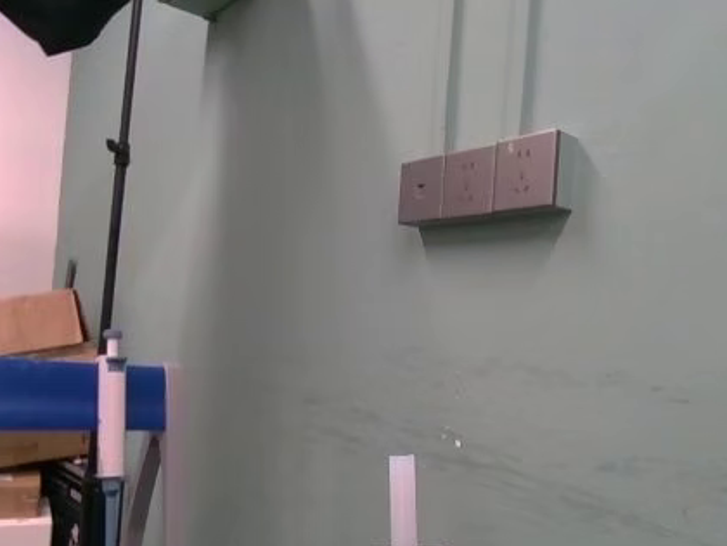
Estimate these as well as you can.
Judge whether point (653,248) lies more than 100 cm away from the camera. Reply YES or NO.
NO
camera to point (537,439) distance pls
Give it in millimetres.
784 mm
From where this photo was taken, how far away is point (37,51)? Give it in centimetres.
260.0 cm
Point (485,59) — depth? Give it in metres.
0.925 m
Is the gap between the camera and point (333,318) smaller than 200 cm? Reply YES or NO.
YES
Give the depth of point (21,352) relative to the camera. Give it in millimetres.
1739 mm
